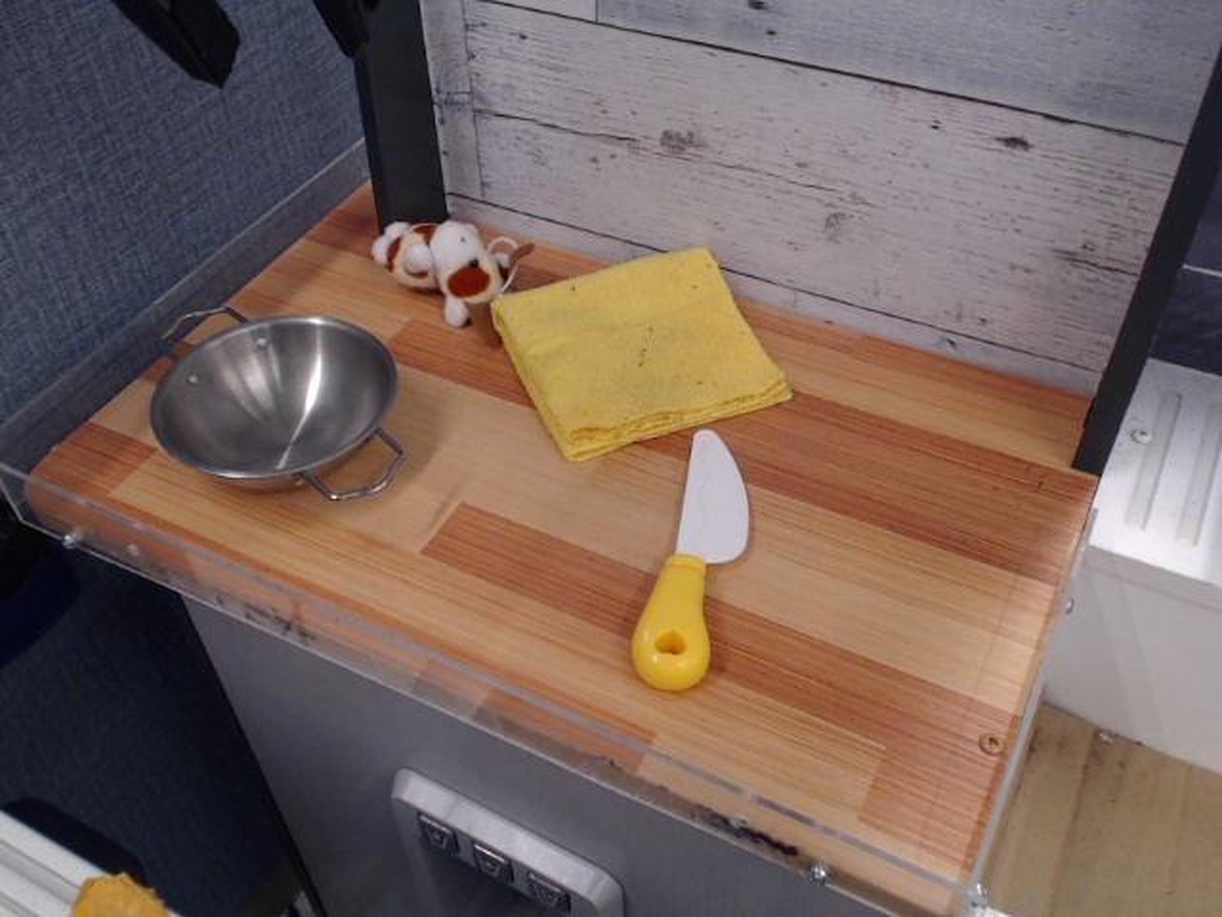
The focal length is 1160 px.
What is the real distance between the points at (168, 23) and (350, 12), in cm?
6.0
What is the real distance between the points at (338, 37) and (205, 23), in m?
0.053
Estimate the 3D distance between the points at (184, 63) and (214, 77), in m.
0.010
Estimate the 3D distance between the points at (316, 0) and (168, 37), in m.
0.055
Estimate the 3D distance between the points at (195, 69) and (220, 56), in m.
0.012
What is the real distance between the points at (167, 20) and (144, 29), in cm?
1.0
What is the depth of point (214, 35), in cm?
39.9
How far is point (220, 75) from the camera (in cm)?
40.0
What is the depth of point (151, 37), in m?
0.380
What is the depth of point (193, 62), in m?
0.390
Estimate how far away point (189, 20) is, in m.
0.386
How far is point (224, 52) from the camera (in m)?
0.404
